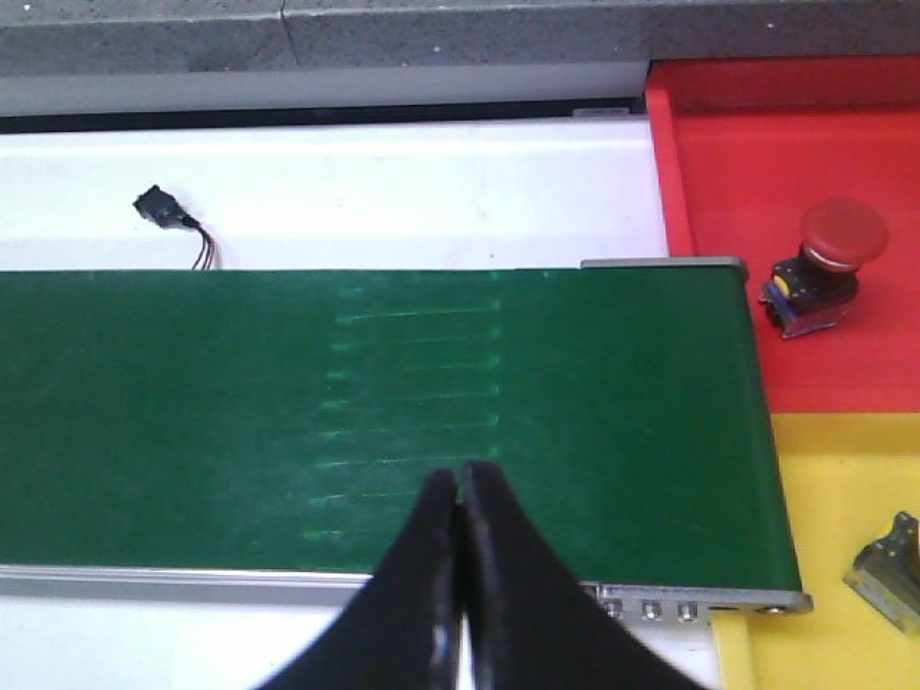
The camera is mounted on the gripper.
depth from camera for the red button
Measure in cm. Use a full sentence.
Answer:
Relative to the camera, the red button sits at a depth of 32.7 cm.
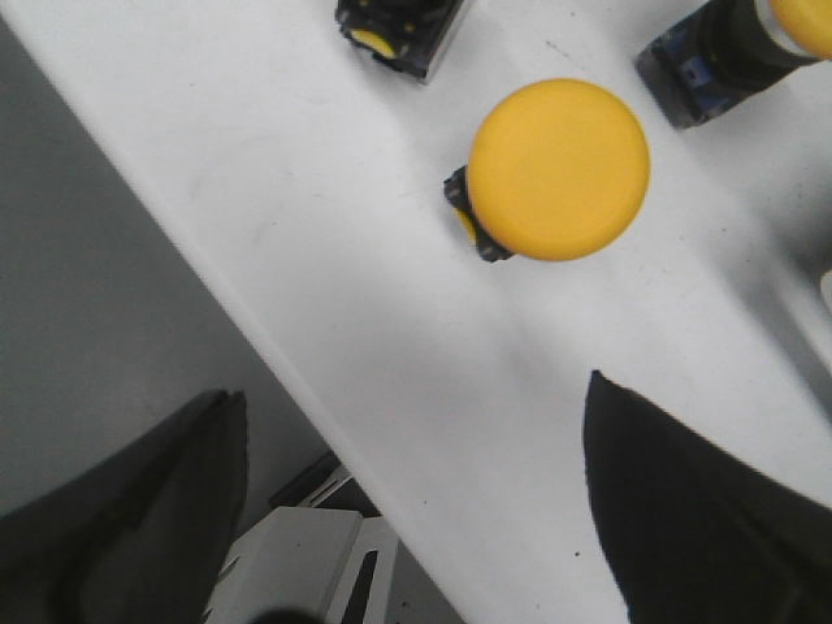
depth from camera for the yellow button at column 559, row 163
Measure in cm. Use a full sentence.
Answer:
Relative to the camera, the yellow button at column 559, row 163 sits at a depth of 13.4 cm.
